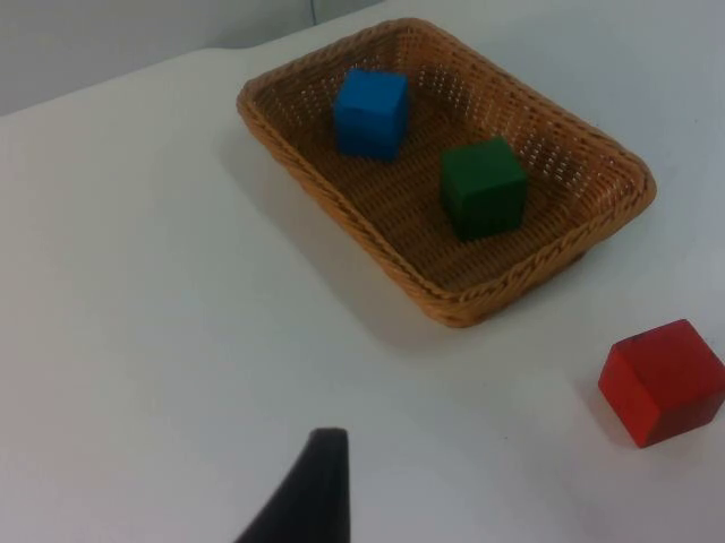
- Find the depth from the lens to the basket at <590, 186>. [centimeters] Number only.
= 51.2
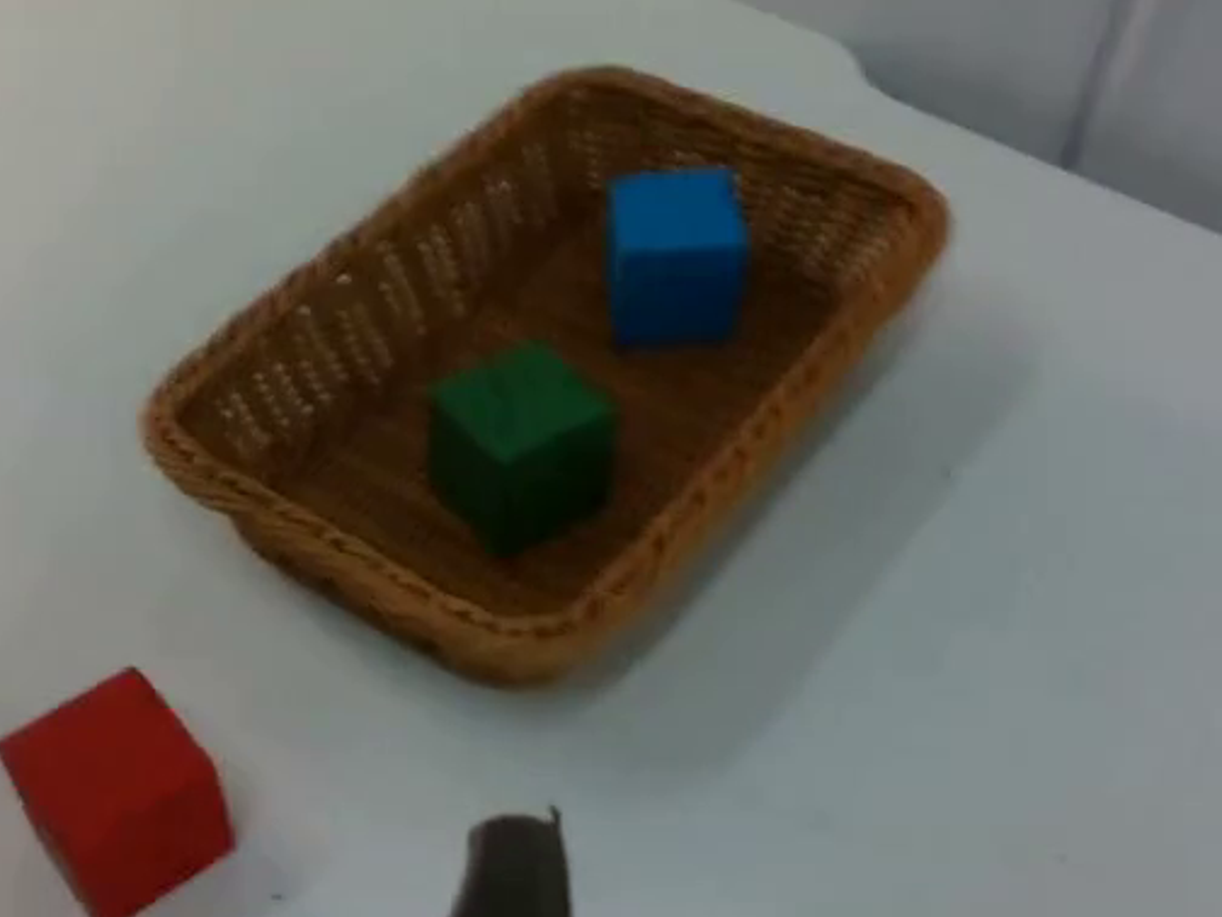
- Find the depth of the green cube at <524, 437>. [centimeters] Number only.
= 50.5
